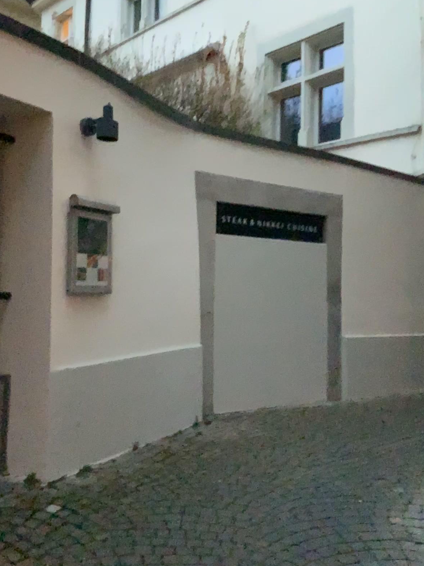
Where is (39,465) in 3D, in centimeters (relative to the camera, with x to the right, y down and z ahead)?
(-97, 103, 333)

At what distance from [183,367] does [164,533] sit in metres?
1.92

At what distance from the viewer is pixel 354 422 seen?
500cm

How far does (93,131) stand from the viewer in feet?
11.5

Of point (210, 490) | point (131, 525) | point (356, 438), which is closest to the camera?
point (131, 525)

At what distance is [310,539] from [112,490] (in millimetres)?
1108

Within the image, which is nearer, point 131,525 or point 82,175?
point 131,525

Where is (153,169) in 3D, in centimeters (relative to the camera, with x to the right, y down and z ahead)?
(-45, -86, 438)

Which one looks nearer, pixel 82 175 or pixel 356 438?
pixel 82 175

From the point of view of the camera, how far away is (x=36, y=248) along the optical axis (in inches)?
133

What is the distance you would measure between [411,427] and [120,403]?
240 centimetres

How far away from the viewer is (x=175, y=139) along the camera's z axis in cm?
462

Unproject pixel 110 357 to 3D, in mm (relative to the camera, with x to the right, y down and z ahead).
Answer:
(-661, 478, 3788)

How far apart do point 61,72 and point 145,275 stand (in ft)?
4.97

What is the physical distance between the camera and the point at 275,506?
3.12 m

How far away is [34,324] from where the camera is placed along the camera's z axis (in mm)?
3385

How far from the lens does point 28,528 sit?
2.75 meters

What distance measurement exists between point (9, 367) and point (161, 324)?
1.25 metres

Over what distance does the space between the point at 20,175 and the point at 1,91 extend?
0.56 meters

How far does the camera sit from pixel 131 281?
13.4 ft

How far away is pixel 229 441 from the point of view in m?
4.27

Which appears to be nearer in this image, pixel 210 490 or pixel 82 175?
pixel 210 490

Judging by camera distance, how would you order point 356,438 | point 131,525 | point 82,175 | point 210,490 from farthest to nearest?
point 356,438
point 82,175
point 210,490
point 131,525
